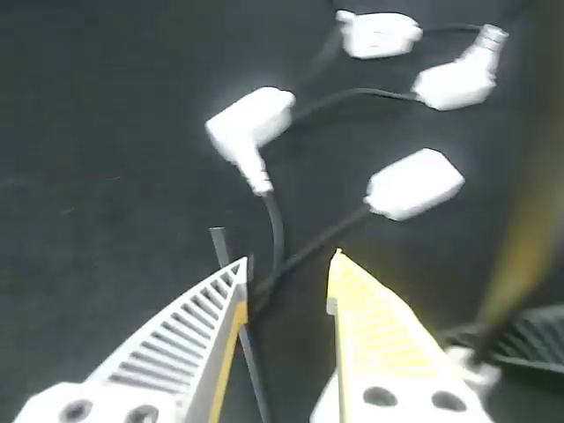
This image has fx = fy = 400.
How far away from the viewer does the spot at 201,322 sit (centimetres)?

Its depth is about 10.0 cm.

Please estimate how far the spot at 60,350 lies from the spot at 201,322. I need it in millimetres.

I get 138 mm.

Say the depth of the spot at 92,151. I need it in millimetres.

Looks like 272 mm.

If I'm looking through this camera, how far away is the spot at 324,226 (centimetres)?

The camera is 25.4 cm from the spot at 324,226.

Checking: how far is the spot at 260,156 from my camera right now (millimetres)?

Depth: 283 mm.

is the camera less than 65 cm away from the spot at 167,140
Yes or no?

Yes

